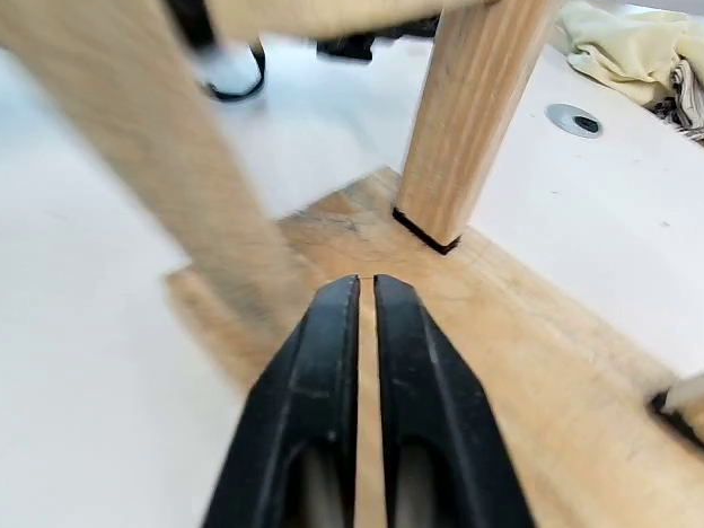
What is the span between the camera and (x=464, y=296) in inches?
7.54

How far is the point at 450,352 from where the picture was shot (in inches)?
2.76

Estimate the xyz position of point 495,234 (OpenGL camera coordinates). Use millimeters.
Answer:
(96, 20, -227)

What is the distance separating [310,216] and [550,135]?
25.8 cm

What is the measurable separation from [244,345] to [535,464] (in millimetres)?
134

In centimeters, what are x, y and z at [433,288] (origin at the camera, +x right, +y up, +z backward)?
(4.7, -1.4, -19.3)

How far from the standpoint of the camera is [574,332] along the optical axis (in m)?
0.183

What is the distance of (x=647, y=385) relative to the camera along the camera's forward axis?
6.55 inches

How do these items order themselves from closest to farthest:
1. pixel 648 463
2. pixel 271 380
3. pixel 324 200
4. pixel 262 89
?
pixel 271 380 < pixel 648 463 < pixel 324 200 < pixel 262 89

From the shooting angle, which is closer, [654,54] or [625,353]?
[625,353]

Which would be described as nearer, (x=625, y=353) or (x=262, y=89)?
(x=625, y=353)

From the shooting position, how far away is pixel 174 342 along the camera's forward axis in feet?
0.514

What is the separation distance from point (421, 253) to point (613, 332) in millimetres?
114

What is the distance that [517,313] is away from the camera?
0.615 ft

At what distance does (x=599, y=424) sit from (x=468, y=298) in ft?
0.268

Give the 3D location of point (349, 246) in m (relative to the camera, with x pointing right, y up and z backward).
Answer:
(-0.002, 0.011, -0.206)

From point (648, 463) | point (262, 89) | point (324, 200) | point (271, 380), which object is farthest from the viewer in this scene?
point (262, 89)

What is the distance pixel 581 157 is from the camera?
0.307 m

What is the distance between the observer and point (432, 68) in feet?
0.531

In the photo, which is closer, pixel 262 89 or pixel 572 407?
pixel 572 407

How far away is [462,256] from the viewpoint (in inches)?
8.27

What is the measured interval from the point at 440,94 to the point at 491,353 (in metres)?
0.128

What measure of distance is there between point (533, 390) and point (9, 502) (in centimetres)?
21.0
